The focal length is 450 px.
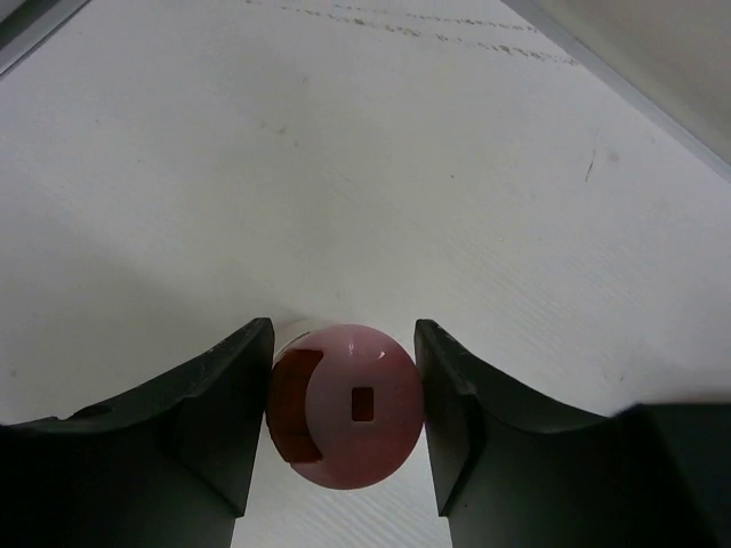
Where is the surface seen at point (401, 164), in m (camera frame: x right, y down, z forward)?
(0.026, -0.068, 0.262)

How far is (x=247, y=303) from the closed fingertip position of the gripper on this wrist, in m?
0.096

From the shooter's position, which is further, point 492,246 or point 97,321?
point 492,246

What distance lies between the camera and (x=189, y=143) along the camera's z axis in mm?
238

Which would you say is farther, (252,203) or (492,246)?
(492,246)

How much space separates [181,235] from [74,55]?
0.114 metres

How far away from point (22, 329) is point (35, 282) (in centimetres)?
2.3

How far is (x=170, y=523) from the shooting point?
75mm

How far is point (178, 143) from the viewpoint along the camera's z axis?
0.778 feet

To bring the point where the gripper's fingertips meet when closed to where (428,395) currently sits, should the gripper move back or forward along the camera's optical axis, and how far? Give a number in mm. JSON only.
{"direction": "back", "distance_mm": 26}

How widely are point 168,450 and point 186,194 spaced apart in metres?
0.185

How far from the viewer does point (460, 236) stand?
262mm

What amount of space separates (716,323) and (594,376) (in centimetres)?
10.2

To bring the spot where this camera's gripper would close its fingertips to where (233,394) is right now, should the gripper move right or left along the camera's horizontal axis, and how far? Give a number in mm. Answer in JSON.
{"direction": "left", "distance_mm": 25}

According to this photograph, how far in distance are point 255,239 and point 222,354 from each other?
134 mm

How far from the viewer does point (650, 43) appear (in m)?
0.310

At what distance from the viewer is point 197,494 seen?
0.085 meters

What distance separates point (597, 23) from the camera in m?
0.316

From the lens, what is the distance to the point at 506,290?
26.1cm

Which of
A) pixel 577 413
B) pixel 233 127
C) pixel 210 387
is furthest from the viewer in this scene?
pixel 233 127

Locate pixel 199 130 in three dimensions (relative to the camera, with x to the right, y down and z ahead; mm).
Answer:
(-86, -81, 241)

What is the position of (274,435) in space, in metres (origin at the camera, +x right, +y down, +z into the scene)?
(-0.023, 0.043, 0.123)

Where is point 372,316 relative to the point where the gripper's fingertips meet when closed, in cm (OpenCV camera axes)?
(1.3, 0.3, 9.3)

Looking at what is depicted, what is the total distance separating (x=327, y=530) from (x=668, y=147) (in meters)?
0.330

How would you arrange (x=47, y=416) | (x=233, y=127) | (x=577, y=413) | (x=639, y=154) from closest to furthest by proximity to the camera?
1. (x=577, y=413)
2. (x=47, y=416)
3. (x=233, y=127)
4. (x=639, y=154)

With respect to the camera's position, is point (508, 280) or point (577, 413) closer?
point (577, 413)

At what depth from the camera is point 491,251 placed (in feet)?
0.866
